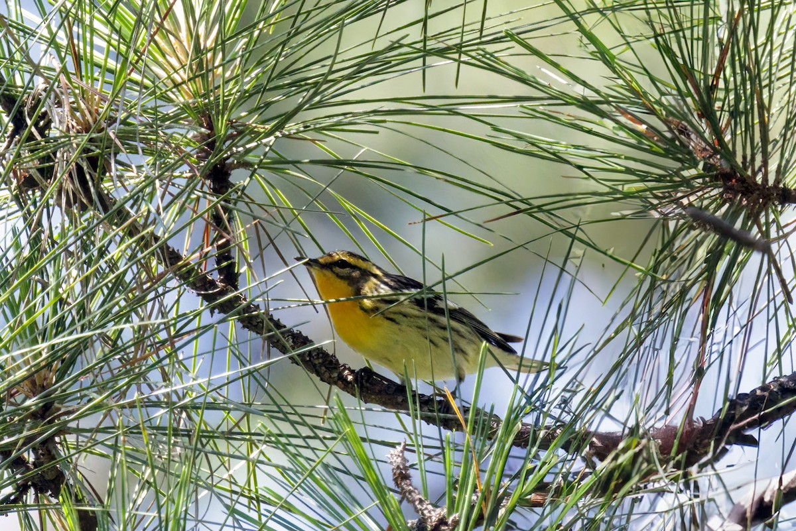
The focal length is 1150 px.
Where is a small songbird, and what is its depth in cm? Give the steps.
Location: (406, 322)
Opposite edges: (296, 258), (542, 370)
Size in pixels = sqrt((542 - 296)^2 + (370 - 258)^2) = 270 px
Physical size: about 12.0 cm
Depth = focal length * physical size / size in pixels = 1150 * 12.0 / 270 = 51.1 cm
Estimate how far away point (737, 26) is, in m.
0.319
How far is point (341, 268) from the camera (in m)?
0.546
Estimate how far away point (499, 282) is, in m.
0.632
